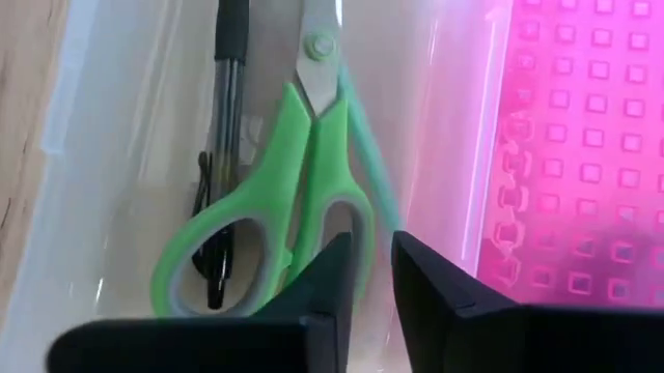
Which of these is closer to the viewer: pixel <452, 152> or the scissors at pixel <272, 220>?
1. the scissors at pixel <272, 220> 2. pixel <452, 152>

1

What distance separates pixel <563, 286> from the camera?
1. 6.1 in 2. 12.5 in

1

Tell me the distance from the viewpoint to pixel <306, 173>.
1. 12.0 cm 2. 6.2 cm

1

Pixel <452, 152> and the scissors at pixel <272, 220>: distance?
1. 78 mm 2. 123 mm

1

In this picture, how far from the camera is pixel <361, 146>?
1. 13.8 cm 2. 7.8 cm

1

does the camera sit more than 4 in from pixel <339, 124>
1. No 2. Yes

2

